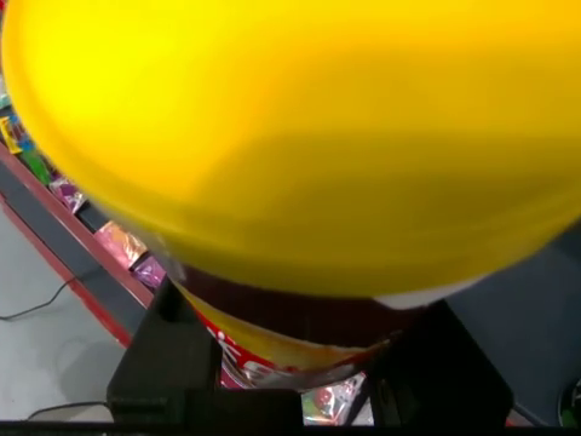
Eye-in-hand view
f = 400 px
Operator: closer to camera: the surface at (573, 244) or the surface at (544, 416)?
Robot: surface at (544, 416)
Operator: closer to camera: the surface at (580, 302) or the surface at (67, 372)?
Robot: surface at (580, 302)
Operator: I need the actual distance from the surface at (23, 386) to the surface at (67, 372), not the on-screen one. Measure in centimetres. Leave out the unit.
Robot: 12.1
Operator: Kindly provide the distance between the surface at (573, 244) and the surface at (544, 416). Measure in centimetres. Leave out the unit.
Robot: 14.4
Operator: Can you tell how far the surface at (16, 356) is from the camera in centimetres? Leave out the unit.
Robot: 109.5
